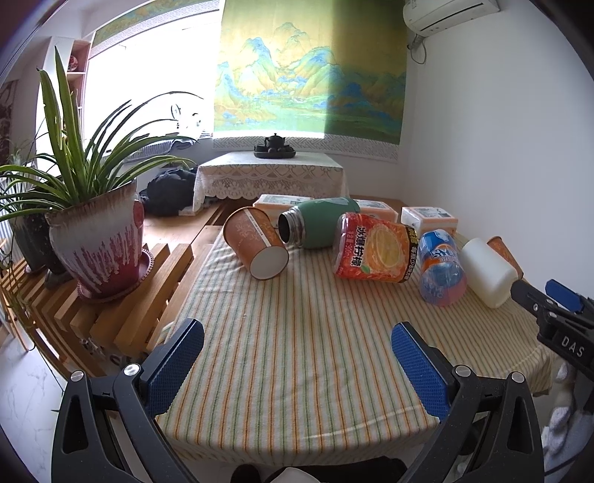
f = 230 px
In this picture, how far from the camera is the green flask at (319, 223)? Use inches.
Close to 13.0 in.
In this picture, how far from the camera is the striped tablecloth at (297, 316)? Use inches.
Close to 9.5 in.
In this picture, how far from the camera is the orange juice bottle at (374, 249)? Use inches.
Close to 10.1 in.
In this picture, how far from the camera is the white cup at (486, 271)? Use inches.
Close to 9.6 in.
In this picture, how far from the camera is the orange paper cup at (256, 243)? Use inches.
Close to 10.5 in.
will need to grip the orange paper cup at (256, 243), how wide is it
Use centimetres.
It measures about 5.9 cm.
